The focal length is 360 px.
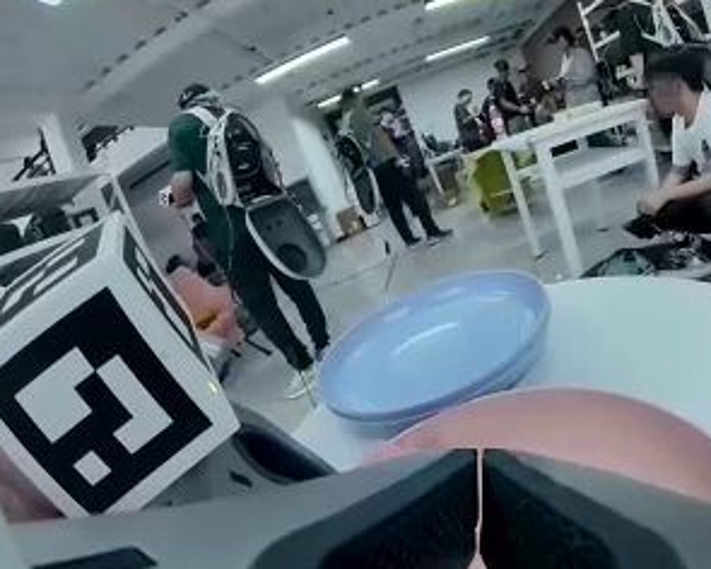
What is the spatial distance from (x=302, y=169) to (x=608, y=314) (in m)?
5.655

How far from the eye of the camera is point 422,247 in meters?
3.523

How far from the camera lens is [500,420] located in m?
0.228

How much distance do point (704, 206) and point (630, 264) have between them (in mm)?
410

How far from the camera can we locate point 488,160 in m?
3.028

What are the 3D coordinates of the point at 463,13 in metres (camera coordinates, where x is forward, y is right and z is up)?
(4.286, 1.278, 3.861)

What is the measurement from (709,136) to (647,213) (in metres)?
0.378

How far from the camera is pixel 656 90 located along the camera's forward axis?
37.44 inches

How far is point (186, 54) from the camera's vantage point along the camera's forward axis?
3.611m

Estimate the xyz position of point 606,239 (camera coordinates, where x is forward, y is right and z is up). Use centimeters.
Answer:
(181.2, 147.2, 27.1)

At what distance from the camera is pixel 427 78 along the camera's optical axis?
4.858 m

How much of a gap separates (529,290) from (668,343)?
0.153 metres

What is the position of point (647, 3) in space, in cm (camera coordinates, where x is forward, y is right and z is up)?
(146.0, 171.1, 186.7)

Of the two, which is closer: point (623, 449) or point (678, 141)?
point (623, 449)

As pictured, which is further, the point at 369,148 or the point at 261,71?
the point at 261,71

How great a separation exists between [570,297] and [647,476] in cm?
23.4

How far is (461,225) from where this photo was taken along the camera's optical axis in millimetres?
3646

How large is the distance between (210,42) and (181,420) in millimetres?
4547

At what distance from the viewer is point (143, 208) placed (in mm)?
6203

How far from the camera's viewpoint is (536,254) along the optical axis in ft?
6.758

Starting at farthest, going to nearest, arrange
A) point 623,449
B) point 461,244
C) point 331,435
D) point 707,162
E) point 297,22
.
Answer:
1. point 297,22
2. point 461,244
3. point 707,162
4. point 331,435
5. point 623,449

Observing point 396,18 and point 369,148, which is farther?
point 396,18

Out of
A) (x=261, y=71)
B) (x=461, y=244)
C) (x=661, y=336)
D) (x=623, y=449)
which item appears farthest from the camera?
(x=261, y=71)
